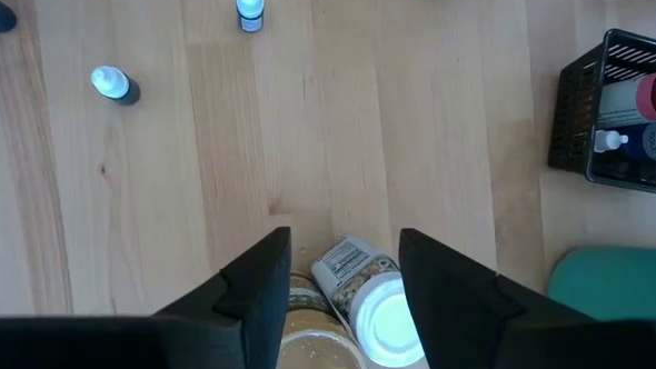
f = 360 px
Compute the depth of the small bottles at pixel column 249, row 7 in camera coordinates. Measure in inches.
9.0
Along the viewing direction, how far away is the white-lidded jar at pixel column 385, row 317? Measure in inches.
7.0
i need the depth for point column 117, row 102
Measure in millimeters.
246
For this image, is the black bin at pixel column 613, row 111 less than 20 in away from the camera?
Yes.
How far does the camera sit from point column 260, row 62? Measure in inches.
10.5
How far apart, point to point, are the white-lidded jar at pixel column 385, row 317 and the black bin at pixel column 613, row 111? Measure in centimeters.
25.1
